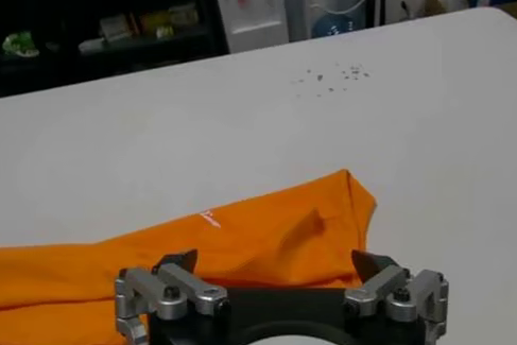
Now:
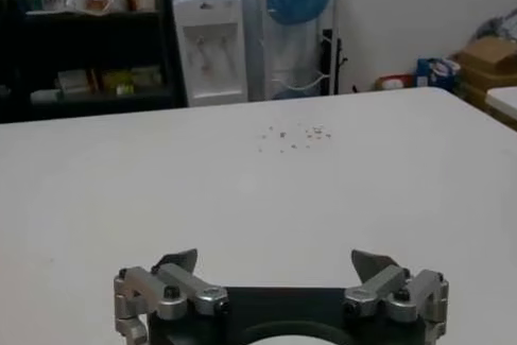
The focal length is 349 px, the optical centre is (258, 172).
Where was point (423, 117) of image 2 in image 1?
[469, 46]
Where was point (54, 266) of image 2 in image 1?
[129, 213]
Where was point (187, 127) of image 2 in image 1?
[227, 76]
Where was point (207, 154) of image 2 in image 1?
[248, 103]
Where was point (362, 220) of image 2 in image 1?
[395, 162]
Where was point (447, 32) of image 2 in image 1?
out of view
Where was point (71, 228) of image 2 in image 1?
[137, 180]
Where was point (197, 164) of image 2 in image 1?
[239, 113]
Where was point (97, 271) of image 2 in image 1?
[163, 216]
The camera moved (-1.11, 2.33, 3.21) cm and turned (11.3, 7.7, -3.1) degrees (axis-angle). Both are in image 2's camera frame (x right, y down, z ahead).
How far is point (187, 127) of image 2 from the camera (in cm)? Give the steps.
In image 1: (227, 76)
Lens distortion: small
Without the rotation = (227, 76) rotated by (-11.3, -7.7, 3.1) degrees = (184, 143)
Parallax in y = 143 - 127 = 16 px
Pixels from centre = 143 - 172 = -29 px
Depth = (focal length * move down - pixels from centre * move ahead) / parallax = (349 * 2.33 - (-29) * 3.21) / 16 = (813.17 - (-93.09)) / 16 = 906.26 / 16 = 56.6 cm
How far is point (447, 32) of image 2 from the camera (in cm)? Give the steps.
In image 1: out of view, so can't triangulate
Depth ~ 204.8 cm
